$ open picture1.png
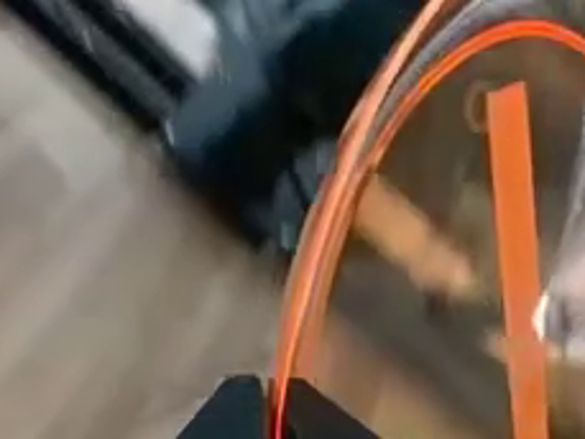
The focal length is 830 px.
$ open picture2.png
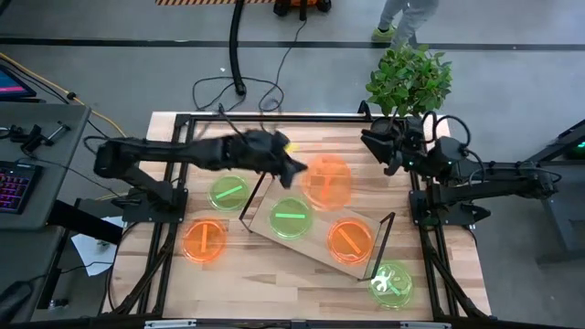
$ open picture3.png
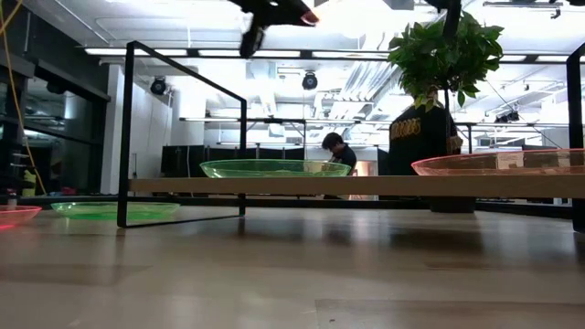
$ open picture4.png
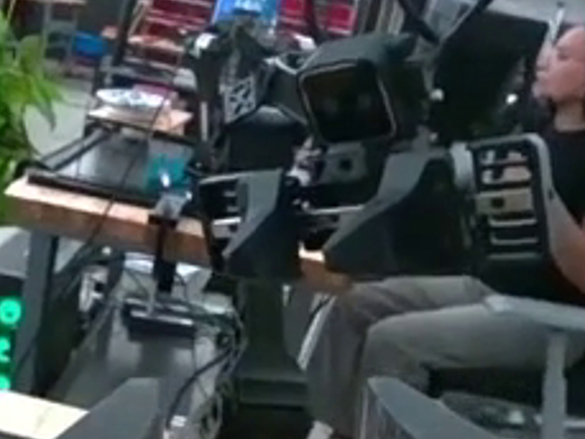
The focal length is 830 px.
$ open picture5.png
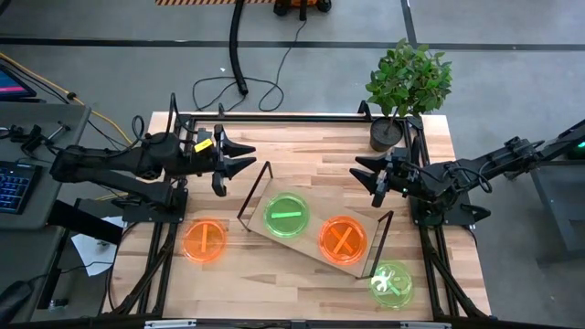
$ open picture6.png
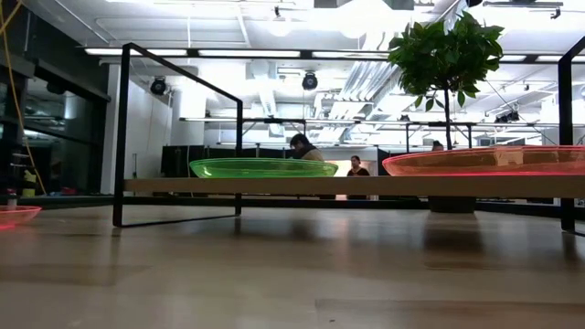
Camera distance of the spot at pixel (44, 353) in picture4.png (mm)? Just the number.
2211
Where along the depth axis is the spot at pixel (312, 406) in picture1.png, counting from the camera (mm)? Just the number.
92
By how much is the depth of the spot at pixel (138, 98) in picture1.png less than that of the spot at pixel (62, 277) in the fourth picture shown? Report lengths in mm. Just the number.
1601
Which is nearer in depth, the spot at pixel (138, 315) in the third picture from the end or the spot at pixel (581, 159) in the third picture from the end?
spot at pixel (581, 159) in the third picture from the end
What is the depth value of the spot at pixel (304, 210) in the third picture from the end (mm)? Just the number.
443
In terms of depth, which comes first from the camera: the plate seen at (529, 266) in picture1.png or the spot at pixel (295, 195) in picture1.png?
plate seen at (529, 266) in picture1.png
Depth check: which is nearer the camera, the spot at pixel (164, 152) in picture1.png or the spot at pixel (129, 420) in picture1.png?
spot at pixel (129, 420) in picture1.png
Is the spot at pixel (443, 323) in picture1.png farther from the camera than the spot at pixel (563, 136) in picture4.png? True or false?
false
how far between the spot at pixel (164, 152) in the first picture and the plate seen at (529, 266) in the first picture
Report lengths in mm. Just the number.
430
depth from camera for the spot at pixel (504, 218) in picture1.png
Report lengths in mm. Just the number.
162
